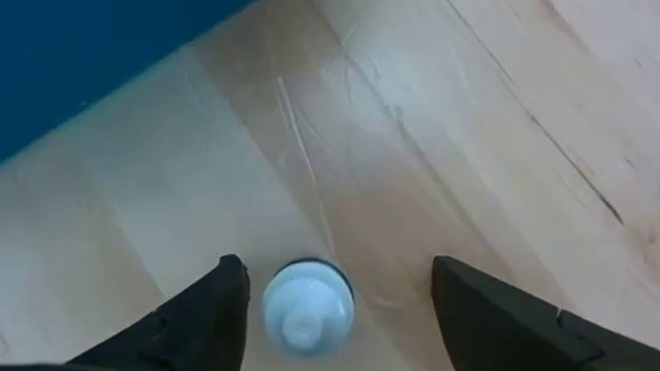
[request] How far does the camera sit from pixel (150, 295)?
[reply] 4.6 inches
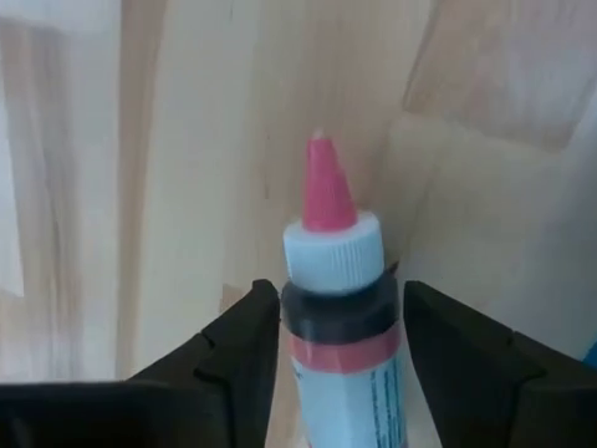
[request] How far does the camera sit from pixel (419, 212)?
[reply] 4.9 inches
